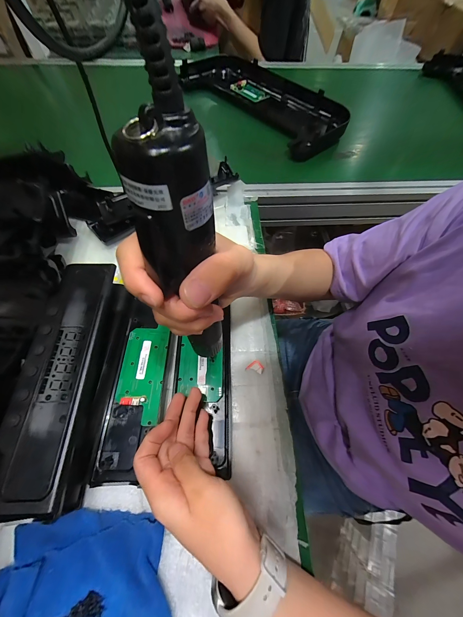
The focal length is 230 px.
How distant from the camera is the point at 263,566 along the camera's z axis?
16.8cm

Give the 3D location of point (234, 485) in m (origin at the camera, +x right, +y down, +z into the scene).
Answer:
(0.003, 0.186, 0.242)

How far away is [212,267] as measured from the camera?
0.123 meters

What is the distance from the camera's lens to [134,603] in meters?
0.198

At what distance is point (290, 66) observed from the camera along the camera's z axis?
0.745 meters

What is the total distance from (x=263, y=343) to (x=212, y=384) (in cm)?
9.1

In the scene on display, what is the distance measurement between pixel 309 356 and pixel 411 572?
3.062 ft

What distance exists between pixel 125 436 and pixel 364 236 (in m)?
0.377

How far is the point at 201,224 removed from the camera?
111 mm

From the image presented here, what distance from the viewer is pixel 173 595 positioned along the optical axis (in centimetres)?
20.9

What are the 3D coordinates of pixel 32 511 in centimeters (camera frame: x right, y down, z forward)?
(-15.7, 16.1, 18.2)

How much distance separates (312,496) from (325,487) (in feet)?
0.100

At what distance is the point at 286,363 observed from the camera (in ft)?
1.692

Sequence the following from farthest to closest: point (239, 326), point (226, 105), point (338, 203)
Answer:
point (226, 105), point (338, 203), point (239, 326)

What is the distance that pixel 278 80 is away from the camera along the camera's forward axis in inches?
25.00

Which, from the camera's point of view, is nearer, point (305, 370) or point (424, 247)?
point (424, 247)

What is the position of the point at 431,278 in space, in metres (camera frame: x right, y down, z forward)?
(0.186, -0.028, 0.213)

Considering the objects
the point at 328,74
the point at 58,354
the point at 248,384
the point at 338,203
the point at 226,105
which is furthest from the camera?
the point at 328,74

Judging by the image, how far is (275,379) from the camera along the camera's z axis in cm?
30.2

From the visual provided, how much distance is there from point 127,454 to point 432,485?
29.0 centimetres

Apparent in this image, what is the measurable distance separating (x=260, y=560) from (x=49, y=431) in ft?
0.668

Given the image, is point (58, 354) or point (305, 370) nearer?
point (58, 354)

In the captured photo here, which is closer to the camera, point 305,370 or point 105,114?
point 305,370
